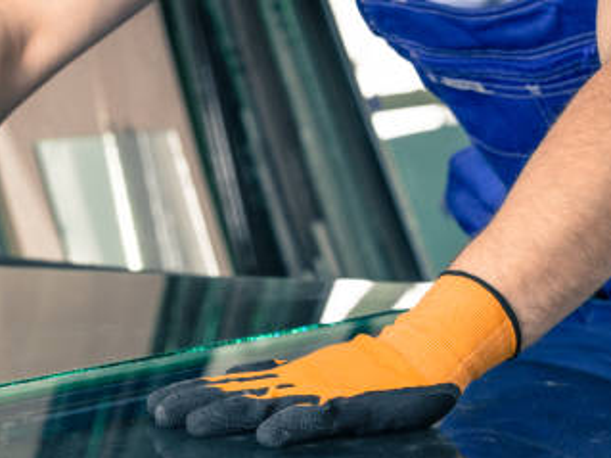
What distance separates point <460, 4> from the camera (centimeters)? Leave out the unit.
153.5

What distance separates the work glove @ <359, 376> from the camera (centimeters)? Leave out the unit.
110.3

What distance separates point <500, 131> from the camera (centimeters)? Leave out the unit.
160.7

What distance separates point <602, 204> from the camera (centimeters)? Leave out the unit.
113.2

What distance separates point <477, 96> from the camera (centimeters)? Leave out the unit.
159.8

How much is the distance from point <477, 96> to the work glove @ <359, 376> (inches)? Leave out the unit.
22.4

